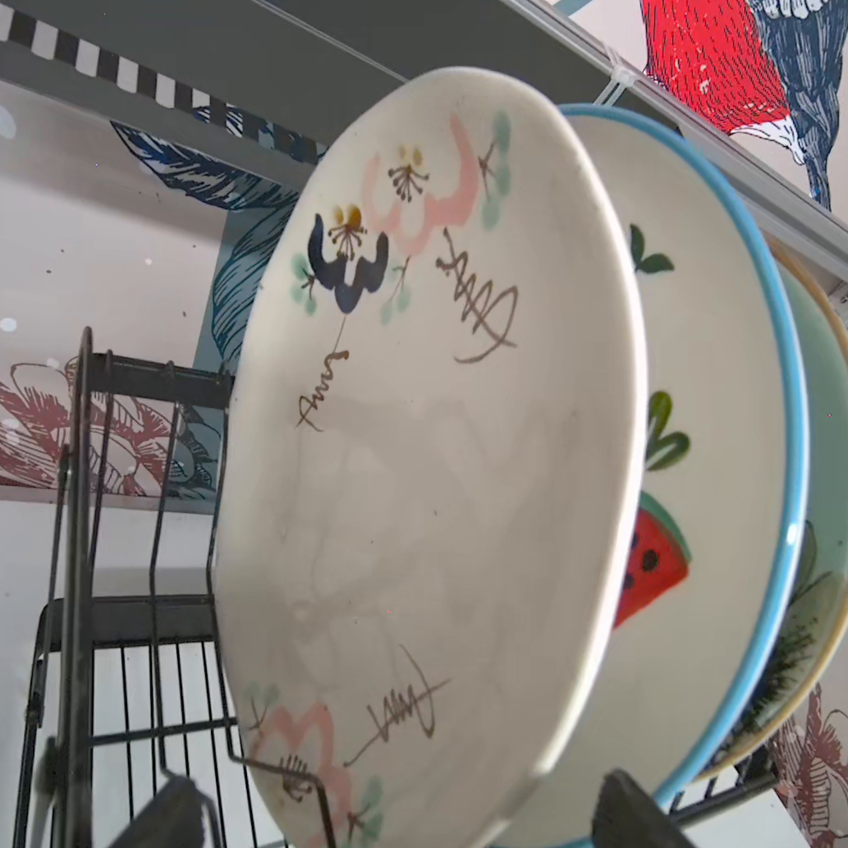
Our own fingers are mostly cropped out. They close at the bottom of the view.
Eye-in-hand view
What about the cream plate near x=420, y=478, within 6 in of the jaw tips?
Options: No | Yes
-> Yes
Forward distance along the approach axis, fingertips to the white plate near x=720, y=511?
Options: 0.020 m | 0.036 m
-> 0.036 m
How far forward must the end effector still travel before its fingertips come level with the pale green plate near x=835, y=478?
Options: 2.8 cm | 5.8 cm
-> 5.8 cm
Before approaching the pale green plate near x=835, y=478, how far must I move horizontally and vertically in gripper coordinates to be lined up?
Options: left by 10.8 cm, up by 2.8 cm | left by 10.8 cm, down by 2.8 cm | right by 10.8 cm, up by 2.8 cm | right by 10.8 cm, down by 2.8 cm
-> right by 10.8 cm, up by 2.8 cm
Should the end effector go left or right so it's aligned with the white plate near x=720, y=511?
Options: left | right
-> right
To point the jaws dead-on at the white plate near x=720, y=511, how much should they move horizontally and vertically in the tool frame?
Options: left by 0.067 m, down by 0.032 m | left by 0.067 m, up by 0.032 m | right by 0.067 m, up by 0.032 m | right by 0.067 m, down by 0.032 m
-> right by 0.067 m, up by 0.032 m
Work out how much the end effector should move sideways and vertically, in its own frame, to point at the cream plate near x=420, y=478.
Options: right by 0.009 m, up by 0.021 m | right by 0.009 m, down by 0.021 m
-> right by 0.009 m, up by 0.021 m
